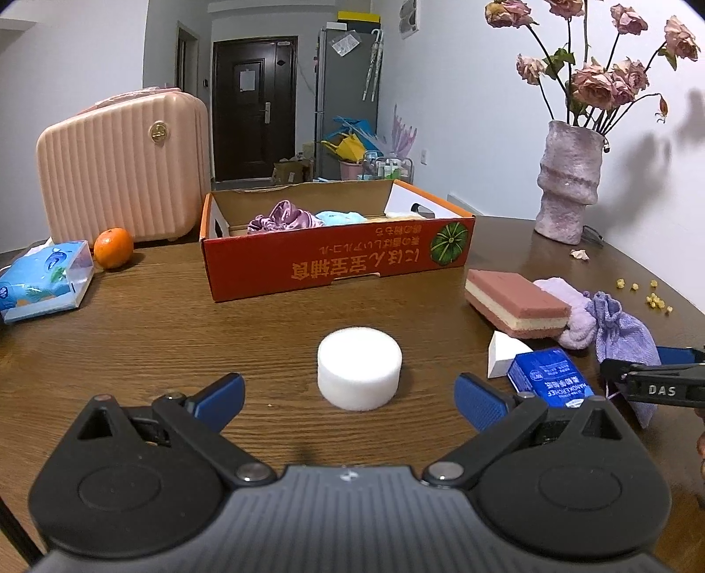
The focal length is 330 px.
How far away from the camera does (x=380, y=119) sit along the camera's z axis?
2.584 meters

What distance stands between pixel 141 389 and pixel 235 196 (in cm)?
35.4

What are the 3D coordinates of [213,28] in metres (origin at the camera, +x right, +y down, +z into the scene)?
(-1.886, -3.622, 3.088)

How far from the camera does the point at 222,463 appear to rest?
0.061m

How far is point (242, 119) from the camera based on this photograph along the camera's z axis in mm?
3932

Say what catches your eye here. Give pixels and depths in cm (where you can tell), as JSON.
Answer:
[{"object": "red cardboard box", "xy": [335, 265], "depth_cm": 35.5}, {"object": "purple satin scrunchie", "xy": [282, 218]}, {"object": "white foam cylinder", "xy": [359, 368], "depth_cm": 21.0}]

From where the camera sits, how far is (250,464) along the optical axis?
0.203 feet

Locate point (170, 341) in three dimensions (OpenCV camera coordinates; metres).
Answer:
(-0.165, 0.043, 0.268)

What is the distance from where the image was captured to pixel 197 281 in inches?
14.33

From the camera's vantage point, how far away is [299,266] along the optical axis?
0.339m

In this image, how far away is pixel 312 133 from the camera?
4.254 m

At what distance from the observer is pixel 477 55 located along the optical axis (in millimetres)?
1071

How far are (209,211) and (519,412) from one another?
1.306 feet

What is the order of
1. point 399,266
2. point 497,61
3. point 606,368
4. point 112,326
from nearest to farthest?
point 606,368 → point 112,326 → point 399,266 → point 497,61

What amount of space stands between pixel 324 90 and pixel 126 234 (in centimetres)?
271.6

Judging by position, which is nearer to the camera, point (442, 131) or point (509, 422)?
point (509, 422)

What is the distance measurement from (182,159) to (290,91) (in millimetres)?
4378

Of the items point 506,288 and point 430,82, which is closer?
point 506,288
